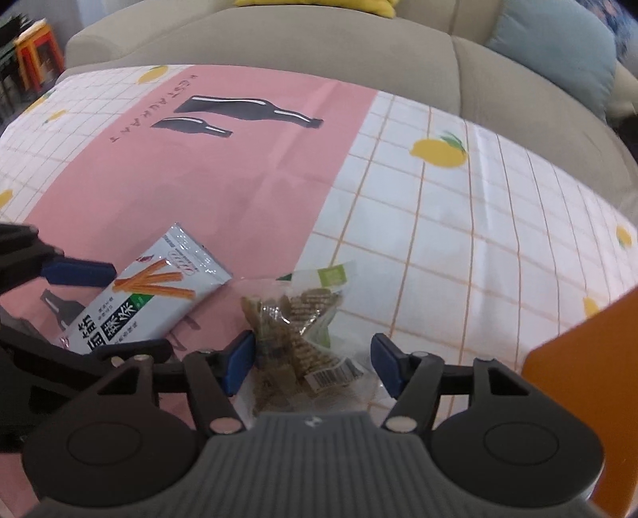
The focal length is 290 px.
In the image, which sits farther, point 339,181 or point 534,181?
point 534,181

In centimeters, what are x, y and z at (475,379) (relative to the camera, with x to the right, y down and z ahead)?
(4.6, 3.2, 7.3)

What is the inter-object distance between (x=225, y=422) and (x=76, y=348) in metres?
0.167

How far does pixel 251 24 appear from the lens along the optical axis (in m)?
0.471

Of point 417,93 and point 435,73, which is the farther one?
point 435,73

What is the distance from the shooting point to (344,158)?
0.253 metres

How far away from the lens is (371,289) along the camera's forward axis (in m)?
0.190

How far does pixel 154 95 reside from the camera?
312mm

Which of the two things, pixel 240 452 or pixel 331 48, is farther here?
pixel 331 48

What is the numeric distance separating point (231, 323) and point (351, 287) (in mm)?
78

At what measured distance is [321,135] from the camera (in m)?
0.269

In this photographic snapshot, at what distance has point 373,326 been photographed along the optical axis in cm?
17.7

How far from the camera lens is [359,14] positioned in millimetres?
529

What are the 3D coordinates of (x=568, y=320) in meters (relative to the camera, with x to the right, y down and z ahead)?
(0.219, 0.046, 0.185)

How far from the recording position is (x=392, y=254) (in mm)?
204

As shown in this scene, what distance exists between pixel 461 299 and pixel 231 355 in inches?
6.29

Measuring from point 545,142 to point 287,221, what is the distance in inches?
17.31

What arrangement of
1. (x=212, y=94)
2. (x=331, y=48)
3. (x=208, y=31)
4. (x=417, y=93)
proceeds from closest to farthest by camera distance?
(x=212, y=94)
(x=417, y=93)
(x=331, y=48)
(x=208, y=31)

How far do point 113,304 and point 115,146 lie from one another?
0.203m

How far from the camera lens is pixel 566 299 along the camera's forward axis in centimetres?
19.5

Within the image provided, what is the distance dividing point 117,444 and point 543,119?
640 mm

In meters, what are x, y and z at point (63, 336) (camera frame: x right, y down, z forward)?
(-0.178, 0.048, 0.152)

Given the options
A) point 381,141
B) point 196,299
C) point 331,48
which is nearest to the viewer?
point 196,299
